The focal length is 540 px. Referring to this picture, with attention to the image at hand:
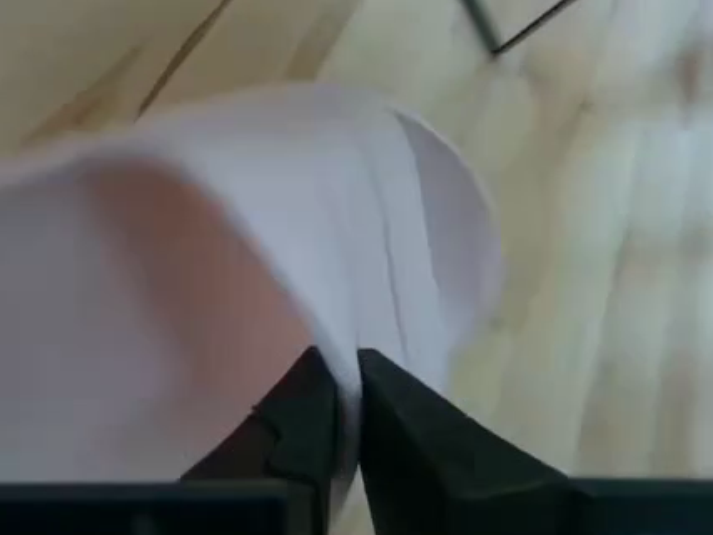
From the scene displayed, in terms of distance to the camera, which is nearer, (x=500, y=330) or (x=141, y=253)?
(x=141, y=253)

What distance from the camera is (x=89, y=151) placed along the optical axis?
15.4cm

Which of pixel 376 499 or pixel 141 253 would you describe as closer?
pixel 376 499

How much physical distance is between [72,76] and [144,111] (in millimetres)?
24

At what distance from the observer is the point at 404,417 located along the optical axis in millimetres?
75

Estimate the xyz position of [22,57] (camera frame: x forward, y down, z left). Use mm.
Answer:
(157, -66, 104)

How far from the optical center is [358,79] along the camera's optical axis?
0.760 feet

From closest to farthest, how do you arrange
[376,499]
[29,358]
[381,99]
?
1. [376,499]
2. [29,358]
3. [381,99]

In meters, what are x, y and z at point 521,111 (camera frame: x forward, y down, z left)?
(0.285, -0.079, -0.082)

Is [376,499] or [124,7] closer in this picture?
[376,499]

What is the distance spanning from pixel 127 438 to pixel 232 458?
0.098 m

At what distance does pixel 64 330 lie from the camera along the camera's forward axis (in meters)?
0.140

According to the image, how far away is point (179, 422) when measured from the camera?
0.477ft

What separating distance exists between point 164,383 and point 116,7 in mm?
130

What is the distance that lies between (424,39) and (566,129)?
0.096m

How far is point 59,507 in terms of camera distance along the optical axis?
32 millimetres

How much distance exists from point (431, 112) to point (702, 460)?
0.727ft

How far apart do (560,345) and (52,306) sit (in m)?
0.212

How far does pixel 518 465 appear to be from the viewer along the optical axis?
0.064 meters

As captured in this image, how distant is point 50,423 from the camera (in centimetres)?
13.3

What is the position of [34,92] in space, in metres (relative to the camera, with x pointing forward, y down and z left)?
(0.157, -0.054, 0.100)

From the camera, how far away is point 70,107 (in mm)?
162

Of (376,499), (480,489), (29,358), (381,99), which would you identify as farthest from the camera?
(381,99)
